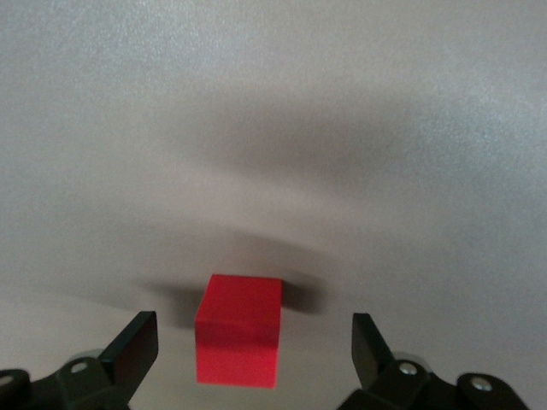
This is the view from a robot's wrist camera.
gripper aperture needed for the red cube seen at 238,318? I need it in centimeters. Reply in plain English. The width of the red cube seen at 238,318 is 3.3 cm.
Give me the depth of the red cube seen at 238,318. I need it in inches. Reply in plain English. The red cube seen at 238,318 has a depth from the camera of 5.1 in.
